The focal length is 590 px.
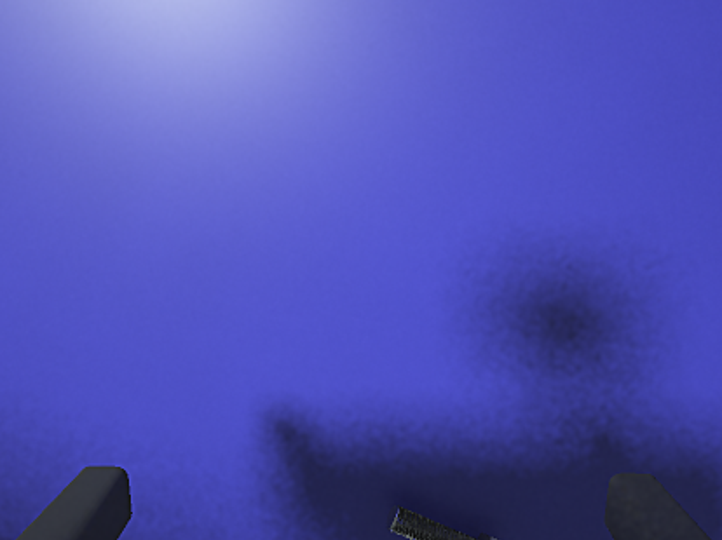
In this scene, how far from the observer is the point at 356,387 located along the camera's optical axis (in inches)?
6.90

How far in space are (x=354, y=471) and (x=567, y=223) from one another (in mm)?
98

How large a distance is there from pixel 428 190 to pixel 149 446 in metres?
0.114

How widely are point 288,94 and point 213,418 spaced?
0.320 feet

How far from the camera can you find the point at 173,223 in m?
0.162

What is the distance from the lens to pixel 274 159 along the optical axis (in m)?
0.158

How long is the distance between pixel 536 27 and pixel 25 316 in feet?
0.529

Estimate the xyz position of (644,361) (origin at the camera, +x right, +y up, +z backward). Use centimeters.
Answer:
(8.5, -2.7, -17.4)

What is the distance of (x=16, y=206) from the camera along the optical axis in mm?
161

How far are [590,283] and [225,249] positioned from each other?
104 millimetres

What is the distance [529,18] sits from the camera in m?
0.150

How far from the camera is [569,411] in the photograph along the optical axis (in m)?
0.178

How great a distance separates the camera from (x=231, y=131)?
15.6 cm

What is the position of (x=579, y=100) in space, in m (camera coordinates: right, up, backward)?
(0.058, 0.045, -0.155)

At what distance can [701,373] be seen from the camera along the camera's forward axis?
17.5 centimetres

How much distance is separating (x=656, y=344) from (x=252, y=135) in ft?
0.432

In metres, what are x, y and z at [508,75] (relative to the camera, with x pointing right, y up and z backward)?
(0.039, 0.051, -0.153)

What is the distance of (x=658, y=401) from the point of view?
17.7 cm
